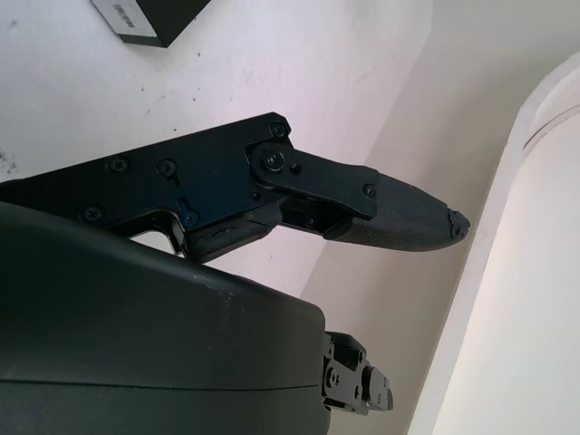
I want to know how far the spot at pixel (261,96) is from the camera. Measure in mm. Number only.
354

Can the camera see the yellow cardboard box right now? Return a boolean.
false

